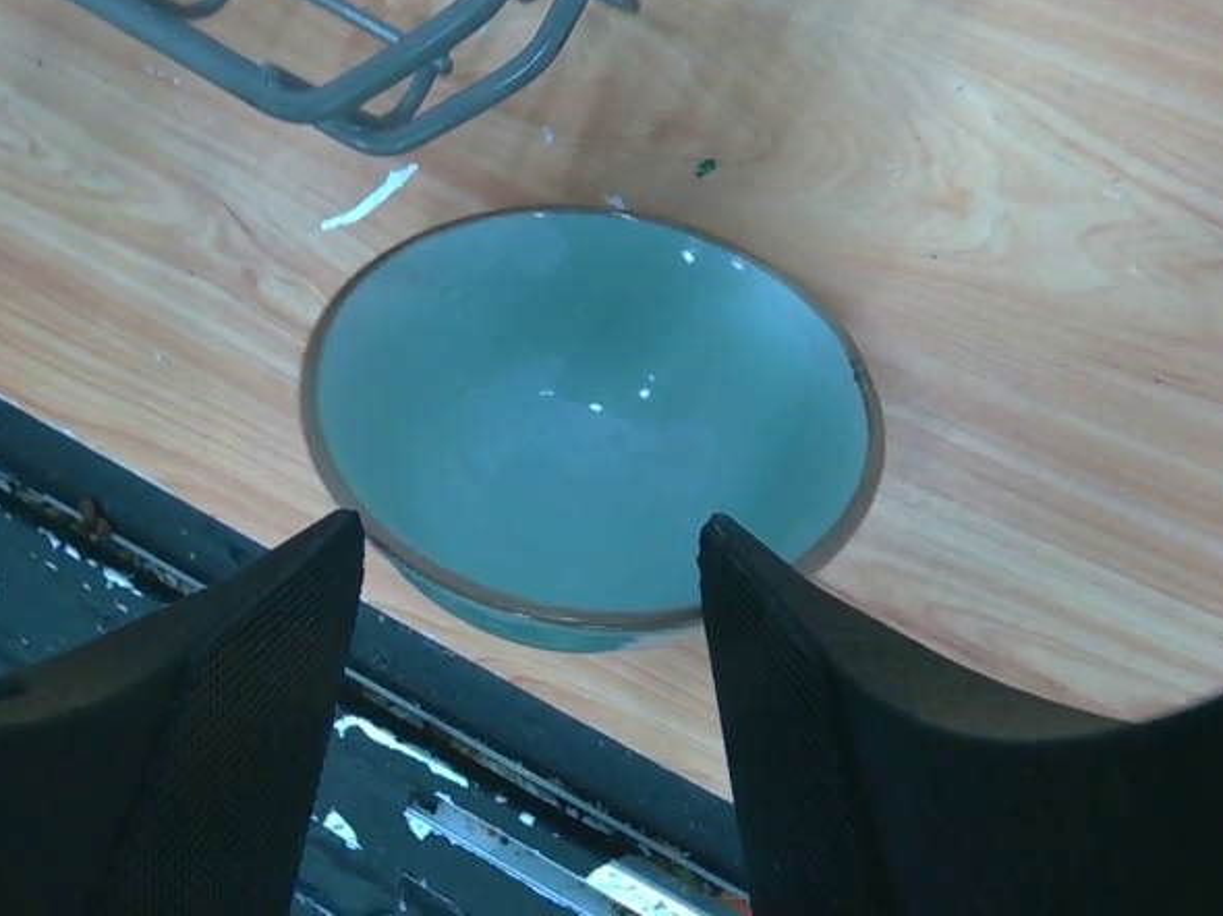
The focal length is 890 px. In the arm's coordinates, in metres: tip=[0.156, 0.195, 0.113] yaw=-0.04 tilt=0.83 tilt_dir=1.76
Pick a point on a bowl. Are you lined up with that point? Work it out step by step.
Bowl: at (581, 386)
Where the gripper would land if lowered vertically: (631, 463)
Error right in the image ≈ -0.006 m
Error up in the image ≈ 0.023 m
Image right, in the arm's axes = (cos(yaw), sin(yaw)) = (cos(-0.04), sin(-0.04)) = (0.999, -0.040)
Image up, in the arm's axes = (-sin(yaw), cos(yaw)) = (0.040, 0.999)
Move = error right · image right + error up · image up = -0.006 · (0.999, -0.040) + 0.023 · (0.040, 0.999) = (-0.005, 0.023) m
Target = tip + move = (0.156, 0.195) + (-0.005, 0.023) = (0.151, 0.218) m
Distance to move = √((-0.005)² + 0.023²) = 0.024 m
Lined up (within 0.02 m)? 0.024 ≥ 0.02, so no
